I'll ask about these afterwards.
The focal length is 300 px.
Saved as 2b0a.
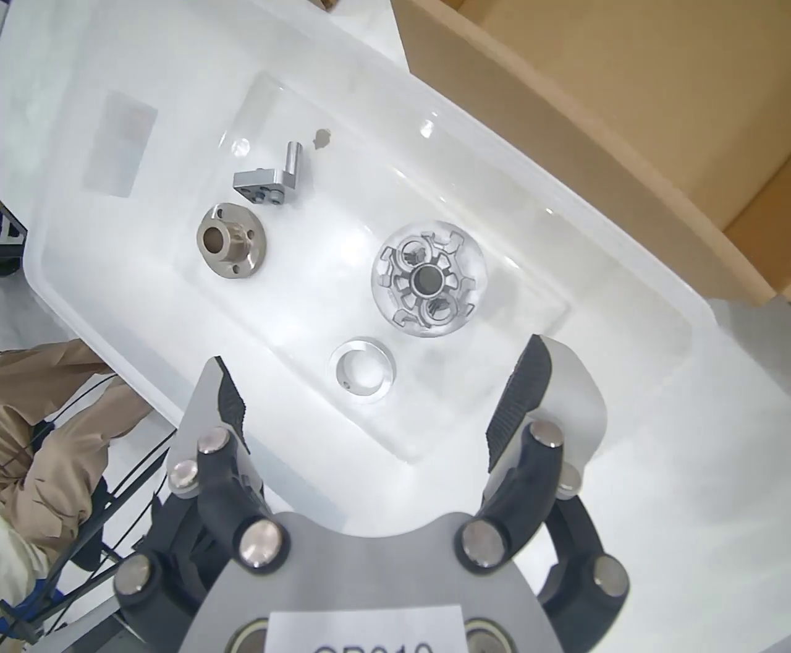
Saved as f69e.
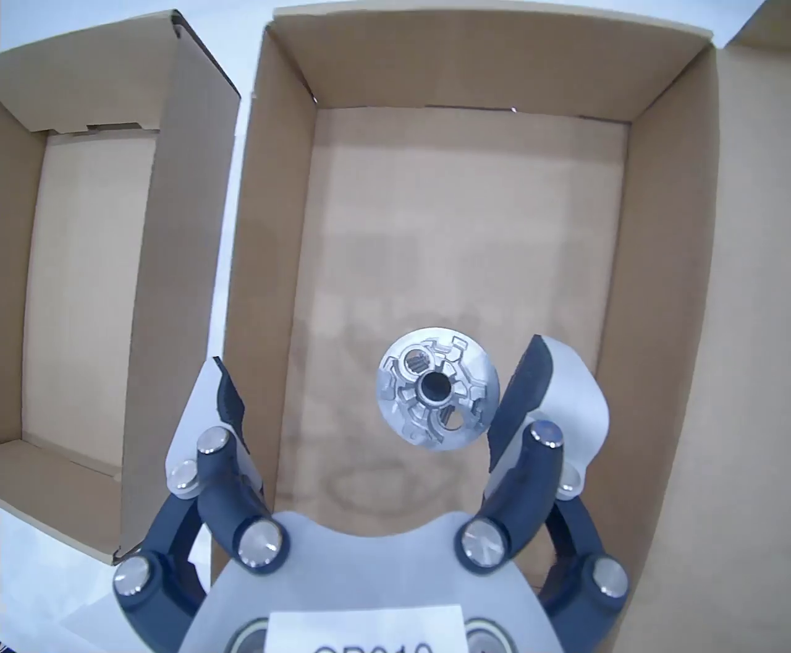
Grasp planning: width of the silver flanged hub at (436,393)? Around 4.3 cm, I'd say.
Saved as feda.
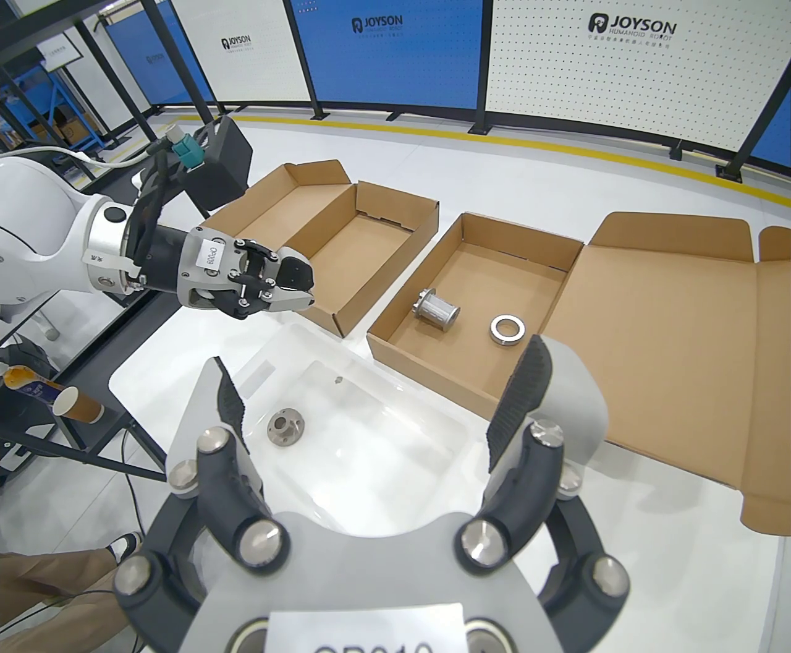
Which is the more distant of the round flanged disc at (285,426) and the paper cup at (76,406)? Looks like the paper cup.
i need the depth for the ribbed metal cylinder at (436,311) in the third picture Roughly 44.7 cm.
